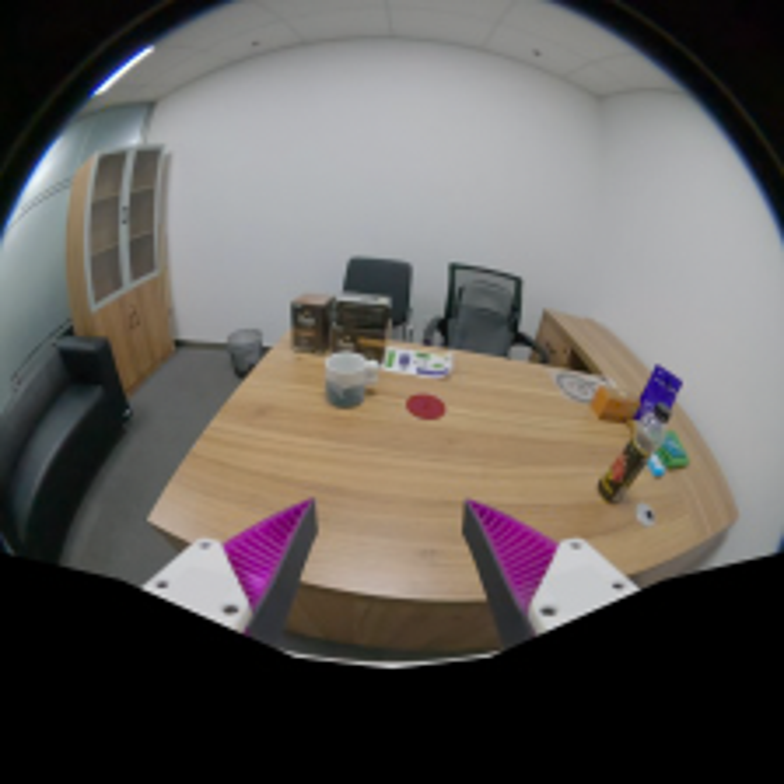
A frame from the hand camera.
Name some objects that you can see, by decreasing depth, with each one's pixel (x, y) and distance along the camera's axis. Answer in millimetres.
- gray trash bin: [246, 344]; 1850 mm
- black office chair: [365, 274]; 1679 mm
- black office chair: [481, 306]; 1460 mm
- wooden cabinet: [565, 351]; 1337 mm
- brown box: [365, 341]; 794 mm
- brown box: [309, 313]; 774 mm
- brown box: [351, 309]; 754 mm
- orange box: [610, 404]; 699 mm
- red round coaster: [428, 407]; 696 mm
- gray ceramic mug: [348, 376]; 614 mm
- dark plastic bottle: [645, 439]; 405 mm

